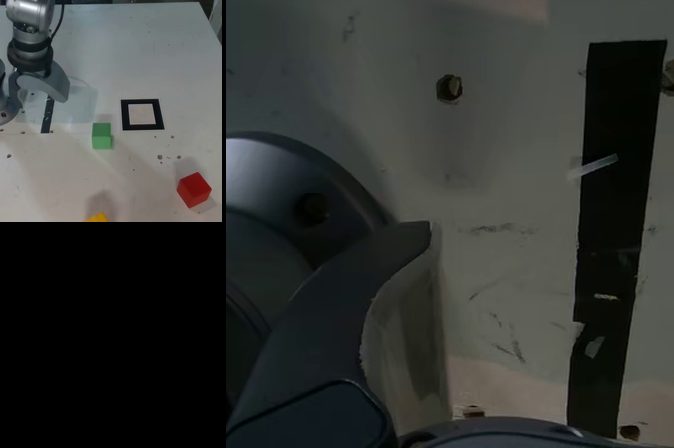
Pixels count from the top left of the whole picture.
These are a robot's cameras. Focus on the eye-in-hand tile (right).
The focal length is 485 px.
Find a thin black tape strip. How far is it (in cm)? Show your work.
Location: (614, 235)
Edge pixels: (578, 231), (641, 239)
Apparent size = sqrt((641 - 578)**2 + (239 - 231)**2) = 64 px
Actual size ~ 2.0 cm
Depth = focal length * actual size / apparent size = 485 * 2.0 / 64 = 15.2 cm
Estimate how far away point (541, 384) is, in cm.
19.9
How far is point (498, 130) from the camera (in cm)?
15.3
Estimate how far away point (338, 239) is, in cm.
17.3
